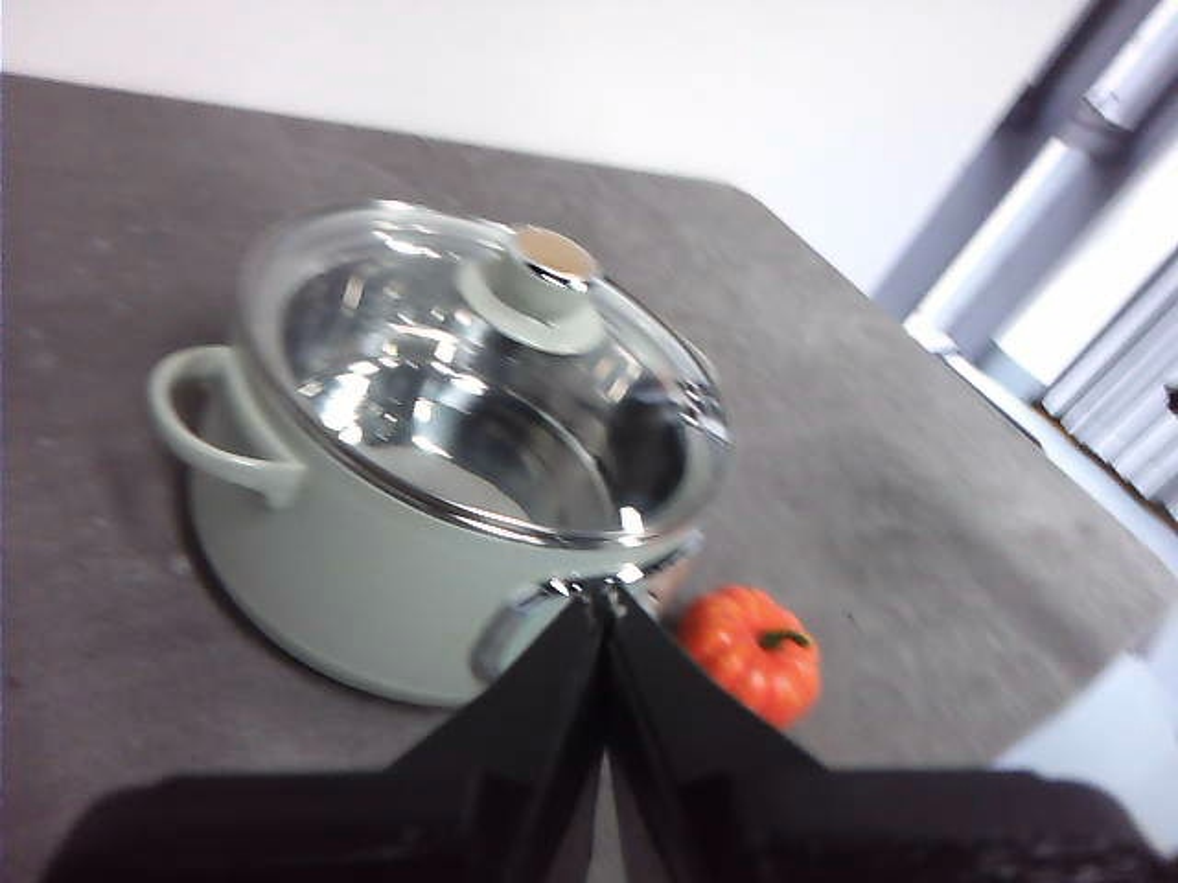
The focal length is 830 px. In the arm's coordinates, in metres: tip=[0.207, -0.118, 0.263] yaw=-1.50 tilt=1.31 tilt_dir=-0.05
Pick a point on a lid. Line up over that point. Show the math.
Lid: at (455, 372)
Going straight down, the gripper lands: below the picture
Error right in the picture ≈ -0.016 m
Error up in the picture ≈ 0.324 m
Picture right, in the arm's axes = (cos(yaw), sin(yaw)) = (cos(-1.50), sin(-1.50)) = (0.071, -0.997)
Picture up, in the arm's axes = (-sin(yaw), cos(yaw)) = (0.997, 0.071)
Move = error right × picture right + error up × picture up = -0.016 × (0.071, -0.997) + 0.324 × (0.997, 0.071) = (0.322, 0.039) m
Target = tip + move = (0.207, -0.118) + (0.322, 0.039) = (0.529, -0.079) m
Length of the move = √(0.322² + 0.039²) = 0.324 m
Lined up to begin with (within 0.02 m)? 0.324 ≥ 0.02, so no
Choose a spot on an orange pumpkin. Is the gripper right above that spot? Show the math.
Orange pumpkin: at (755, 648)
Going straight down, the gripper lands: below the picture
Error right in the picture ≈ 0.179 m
Error up in the picture ≈ 0.205 m
Picture right, in the arm's axes = (cos(yaw), sin(yaw)) = (cos(-1.50), sin(-1.50)) = (0.071, -0.997)
Picture up, in the arm's axes = (-sin(yaw), cos(yaw)) = (0.997, 0.071)
Move = error right × picture right + error up × picture up = 0.179 × (0.071, -0.997) + 0.205 × (0.997, 0.071) = (0.217, -0.164) m
Target = tip + move = (0.207, -0.118) + (0.217, -0.164) = (0.424, -0.282) m
Length of the move = √(0.217² + (-0.164)²) = 0.272 m
Lined up (within 0.02 m)? 0.272 ≥ 0.02, so no
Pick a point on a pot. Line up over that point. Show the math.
Pot: at (448, 436)
Going straight down, the gripper lands: below the picture
Error right in the picture ≈ -0.006 m
Error up in the picture ≈ 0.322 m
Picture right, in the arm's axes = (cos(yaw), sin(yaw)) = (cos(-1.50), sin(-1.50)) = (0.071, -0.997)
Picture up, in the arm's axes = (-sin(yaw), cos(yaw)) = (0.997, 0.071)
Move = error right × picture right + error up × picture up = -0.006 × (0.071, -0.997) + 0.322 × (0.997, 0.071) = (0.321, 0.029) m
Target = tip + move = (0.207, -0.118) + (0.321, 0.029) = (0.528, -0.089) m
Length of the move = √(0.321² + 0.029²) = 0.322 m
Lined up to begin with (within 0.02 m)? 0.322 ≥ 0.02, so no
